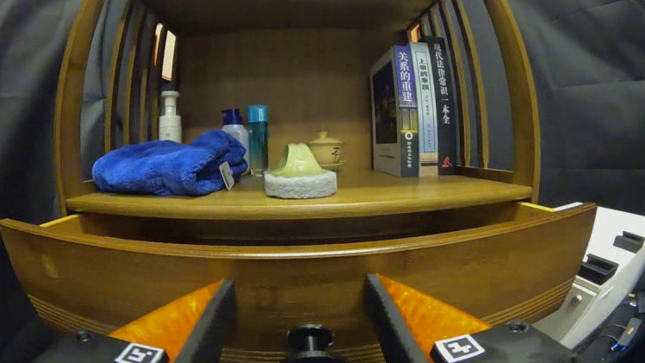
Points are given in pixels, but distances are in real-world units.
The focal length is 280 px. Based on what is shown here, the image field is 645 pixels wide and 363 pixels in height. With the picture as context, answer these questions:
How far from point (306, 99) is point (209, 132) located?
0.295m

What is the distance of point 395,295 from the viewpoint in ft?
0.423

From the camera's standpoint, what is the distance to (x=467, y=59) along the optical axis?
379 millimetres

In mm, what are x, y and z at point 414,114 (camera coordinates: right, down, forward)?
(151, -122, 428)

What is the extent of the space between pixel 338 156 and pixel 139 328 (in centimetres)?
48.1

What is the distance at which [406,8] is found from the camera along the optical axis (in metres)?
0.472

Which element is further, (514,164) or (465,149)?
(465,149)

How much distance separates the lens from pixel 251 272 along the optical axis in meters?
0.150

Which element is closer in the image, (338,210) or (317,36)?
(338,210)

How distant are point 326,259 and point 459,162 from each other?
38.1 cm

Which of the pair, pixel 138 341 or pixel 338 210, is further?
pixel 338 210

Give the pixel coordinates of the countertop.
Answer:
(428, 190)

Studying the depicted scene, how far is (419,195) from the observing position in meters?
0.282

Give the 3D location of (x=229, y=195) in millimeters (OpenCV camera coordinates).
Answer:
(-105, 18, 307)

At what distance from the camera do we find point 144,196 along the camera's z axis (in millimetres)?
277

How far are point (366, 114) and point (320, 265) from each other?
1.723 ft

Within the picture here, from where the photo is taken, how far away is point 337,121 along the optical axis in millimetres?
613

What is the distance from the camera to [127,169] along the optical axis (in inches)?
10.77
